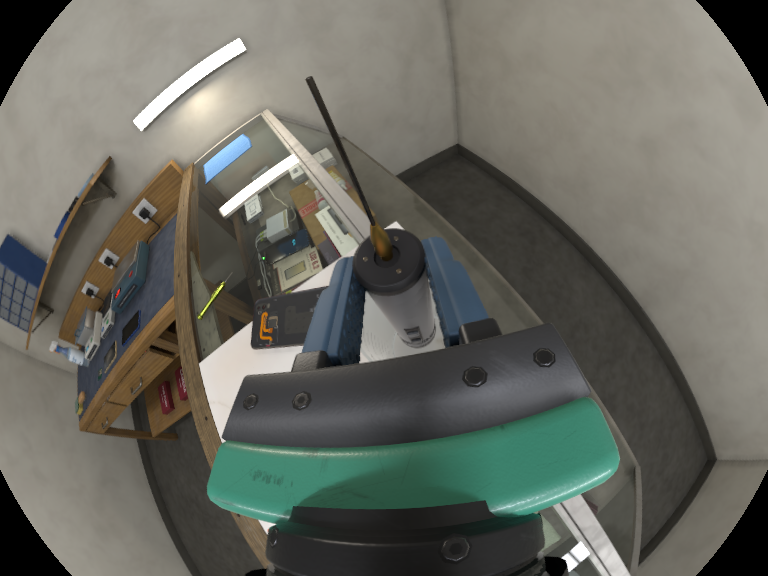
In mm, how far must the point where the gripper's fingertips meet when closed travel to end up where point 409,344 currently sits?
97

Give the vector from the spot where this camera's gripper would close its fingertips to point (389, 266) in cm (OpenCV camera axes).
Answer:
(-0.2, 0.3, -1.8)

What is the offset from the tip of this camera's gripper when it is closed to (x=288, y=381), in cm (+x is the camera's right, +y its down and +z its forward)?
(-2.6, 3.3, -6.7)

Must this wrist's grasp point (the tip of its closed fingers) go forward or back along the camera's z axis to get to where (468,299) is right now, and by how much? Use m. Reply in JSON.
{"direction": "back", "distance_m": 0.049}

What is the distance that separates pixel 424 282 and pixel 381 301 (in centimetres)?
2.1

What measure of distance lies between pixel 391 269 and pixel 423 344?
0.371ft

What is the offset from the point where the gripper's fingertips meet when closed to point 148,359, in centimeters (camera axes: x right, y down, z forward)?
(-75.5, 24.0, 42.8)

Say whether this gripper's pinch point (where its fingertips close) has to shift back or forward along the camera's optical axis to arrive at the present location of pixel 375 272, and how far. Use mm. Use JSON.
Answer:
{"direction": "back", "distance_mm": 19}

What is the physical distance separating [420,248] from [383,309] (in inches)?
1.49

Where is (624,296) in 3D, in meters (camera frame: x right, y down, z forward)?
(1.184, 0.042, 0.865)

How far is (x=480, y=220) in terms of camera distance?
1.255 m

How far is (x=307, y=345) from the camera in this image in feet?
0.241

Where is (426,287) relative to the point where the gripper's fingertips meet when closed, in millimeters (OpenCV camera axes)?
(16, 11, -2)

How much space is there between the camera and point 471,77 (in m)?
0.930

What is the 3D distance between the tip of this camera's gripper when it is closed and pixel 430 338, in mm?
96

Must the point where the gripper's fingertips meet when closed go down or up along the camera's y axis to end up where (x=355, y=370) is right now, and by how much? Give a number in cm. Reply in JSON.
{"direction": "down", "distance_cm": 2.9}

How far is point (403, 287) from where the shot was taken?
3.87 inches

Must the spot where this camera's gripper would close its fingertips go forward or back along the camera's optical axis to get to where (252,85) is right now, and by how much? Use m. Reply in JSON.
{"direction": "forward", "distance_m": 0.529}

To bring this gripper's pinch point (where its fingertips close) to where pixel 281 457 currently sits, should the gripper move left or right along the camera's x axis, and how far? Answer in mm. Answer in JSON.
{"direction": "left", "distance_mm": 23}

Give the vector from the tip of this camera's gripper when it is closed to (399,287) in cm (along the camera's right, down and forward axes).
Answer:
(0.2, 1.1, -2.2)
